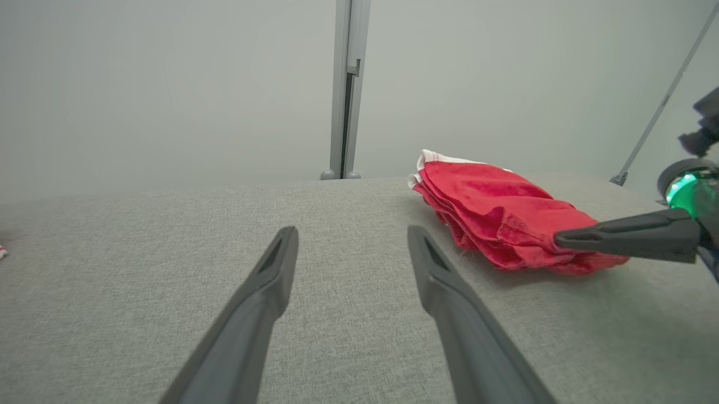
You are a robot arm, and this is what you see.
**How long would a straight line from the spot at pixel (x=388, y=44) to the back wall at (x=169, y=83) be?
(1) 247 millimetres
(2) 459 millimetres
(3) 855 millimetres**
2

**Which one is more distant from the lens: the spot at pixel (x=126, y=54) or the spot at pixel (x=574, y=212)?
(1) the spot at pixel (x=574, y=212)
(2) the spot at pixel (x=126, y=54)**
2

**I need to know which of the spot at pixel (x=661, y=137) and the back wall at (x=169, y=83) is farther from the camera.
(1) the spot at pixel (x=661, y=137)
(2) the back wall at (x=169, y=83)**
1

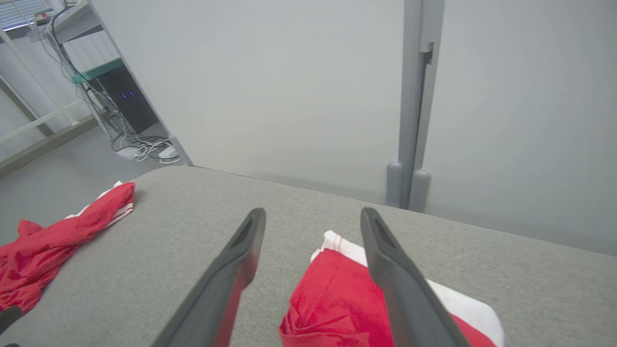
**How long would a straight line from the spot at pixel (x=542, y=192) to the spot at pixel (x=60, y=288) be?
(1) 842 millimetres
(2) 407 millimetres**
1

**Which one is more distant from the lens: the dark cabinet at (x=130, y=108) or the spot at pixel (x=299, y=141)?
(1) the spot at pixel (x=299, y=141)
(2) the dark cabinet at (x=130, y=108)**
2

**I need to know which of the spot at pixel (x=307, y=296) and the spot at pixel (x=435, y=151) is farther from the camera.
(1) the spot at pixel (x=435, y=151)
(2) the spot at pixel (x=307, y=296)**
1

